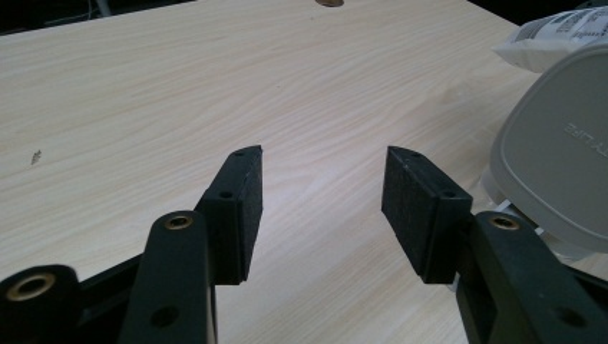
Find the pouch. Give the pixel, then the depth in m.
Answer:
[552, 33], 0.224 m

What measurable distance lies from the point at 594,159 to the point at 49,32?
1.704 ft

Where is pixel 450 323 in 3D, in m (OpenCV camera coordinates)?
(0.101, 0.104, 0.213)

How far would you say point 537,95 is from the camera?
13.6cm

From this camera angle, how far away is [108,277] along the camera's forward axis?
0.07 metres

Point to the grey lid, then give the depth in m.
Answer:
(557, 158), 0.139 m

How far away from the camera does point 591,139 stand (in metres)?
0.13

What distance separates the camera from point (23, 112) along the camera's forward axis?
0.29 m

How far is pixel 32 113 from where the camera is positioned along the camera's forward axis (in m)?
0.29

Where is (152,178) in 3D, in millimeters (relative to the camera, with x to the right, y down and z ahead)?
(-127, 5, 261)

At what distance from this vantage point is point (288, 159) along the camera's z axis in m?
0.29

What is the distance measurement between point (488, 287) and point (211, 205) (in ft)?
0.21

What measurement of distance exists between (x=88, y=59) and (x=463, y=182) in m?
0.42

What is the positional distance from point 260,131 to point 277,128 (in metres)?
0.02

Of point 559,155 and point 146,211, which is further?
point 146,211

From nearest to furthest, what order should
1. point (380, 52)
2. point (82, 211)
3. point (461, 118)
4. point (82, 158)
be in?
point (82, 211) → point (82, 158) → point (461, 118) → point (380, 52)

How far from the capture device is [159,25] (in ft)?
1.35

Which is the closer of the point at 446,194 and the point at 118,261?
the point at 446,194

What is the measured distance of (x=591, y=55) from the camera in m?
0.12
